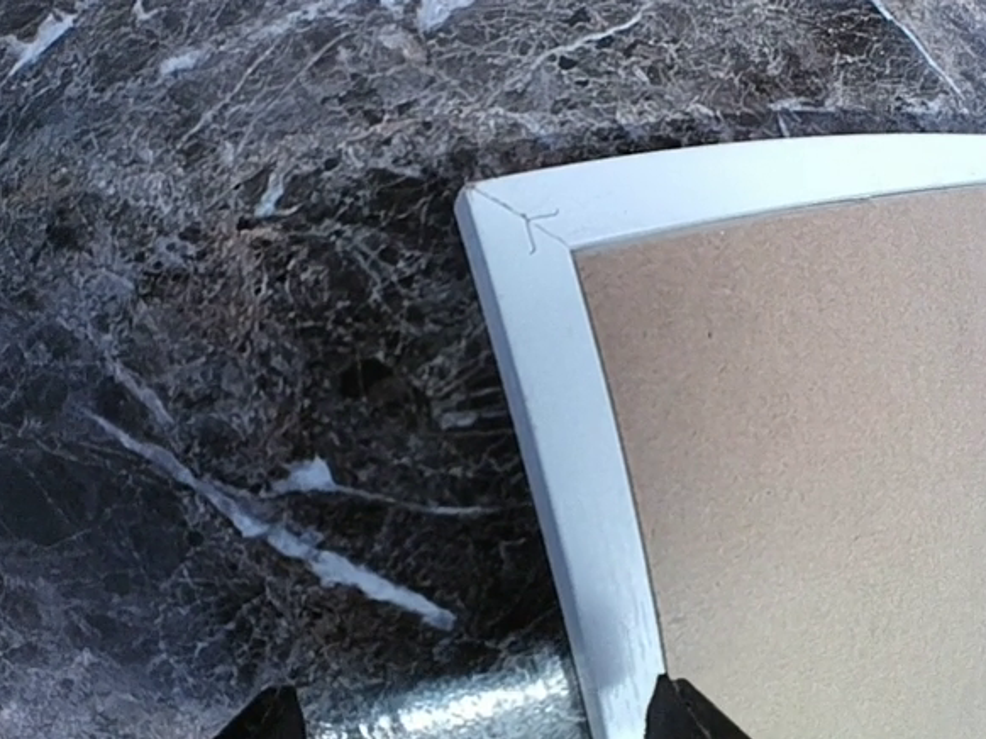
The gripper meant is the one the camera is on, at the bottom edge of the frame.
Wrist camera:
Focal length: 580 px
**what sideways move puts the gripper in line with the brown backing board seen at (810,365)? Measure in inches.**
Maybe 3.0 in right.

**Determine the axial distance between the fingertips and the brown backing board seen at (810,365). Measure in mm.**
About 47 mm.

